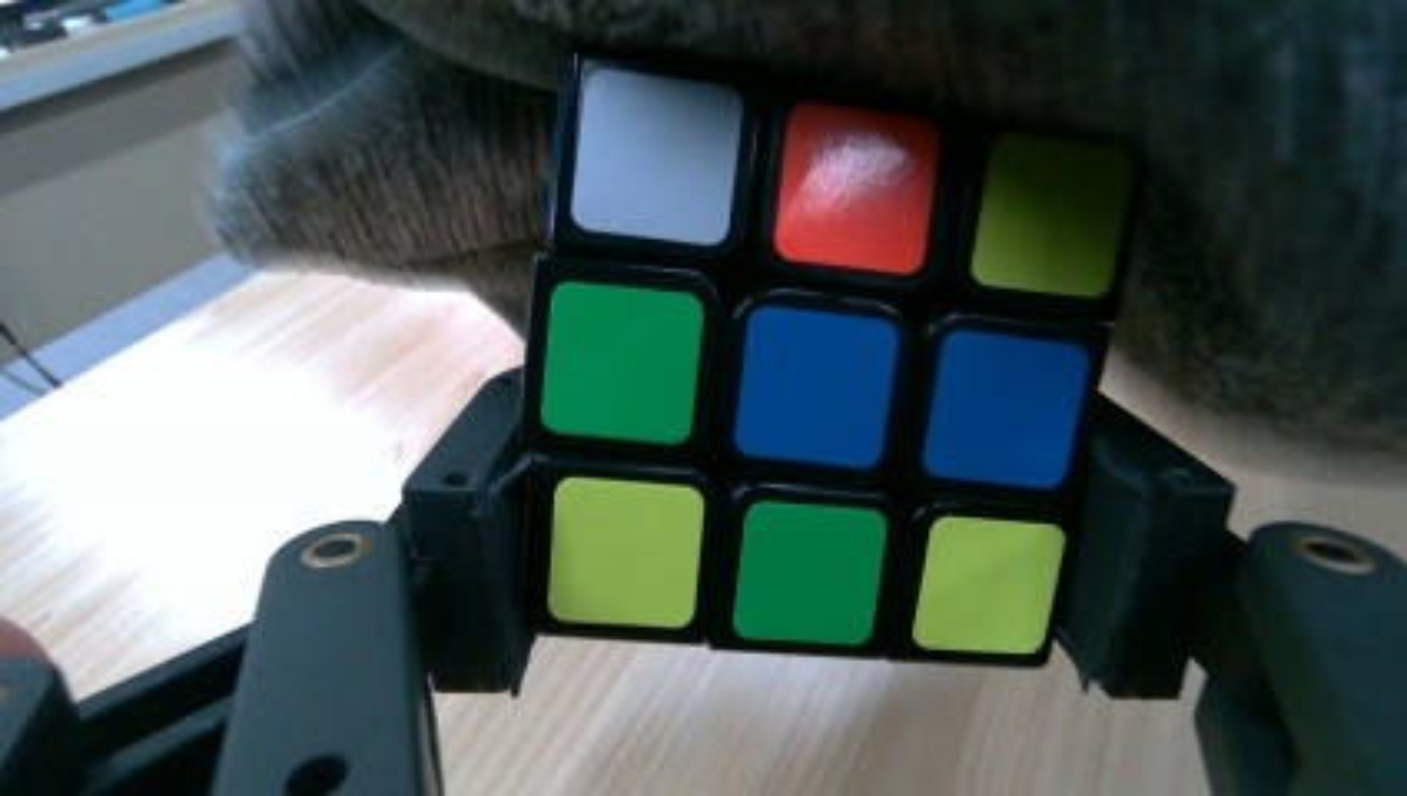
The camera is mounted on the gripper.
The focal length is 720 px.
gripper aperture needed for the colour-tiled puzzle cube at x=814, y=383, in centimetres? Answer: About 6.0 cm.
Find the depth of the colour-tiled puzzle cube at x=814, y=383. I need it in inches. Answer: About 3.0 in.
